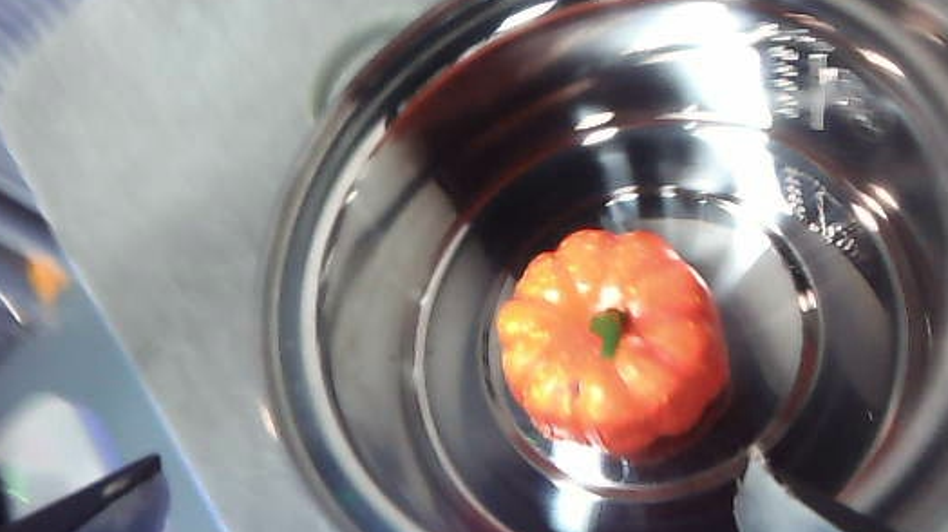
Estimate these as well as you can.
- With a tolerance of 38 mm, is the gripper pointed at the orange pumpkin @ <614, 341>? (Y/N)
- N
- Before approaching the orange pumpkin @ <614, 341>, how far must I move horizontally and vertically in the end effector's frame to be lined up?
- right by 51 mm; down by 28 mm
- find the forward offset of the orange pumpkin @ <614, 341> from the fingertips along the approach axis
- 125 mm
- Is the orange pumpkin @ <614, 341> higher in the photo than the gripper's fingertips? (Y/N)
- Y
